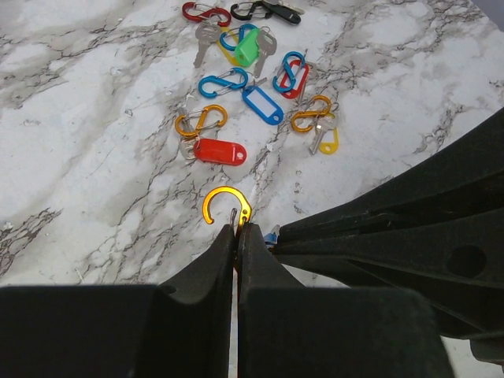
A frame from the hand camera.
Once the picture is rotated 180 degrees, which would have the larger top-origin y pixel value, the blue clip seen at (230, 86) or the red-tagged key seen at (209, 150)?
the blue clip
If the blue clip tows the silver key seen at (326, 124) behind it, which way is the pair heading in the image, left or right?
left
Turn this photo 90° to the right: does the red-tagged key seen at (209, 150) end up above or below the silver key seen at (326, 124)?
above
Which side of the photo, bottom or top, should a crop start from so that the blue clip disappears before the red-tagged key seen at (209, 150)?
top
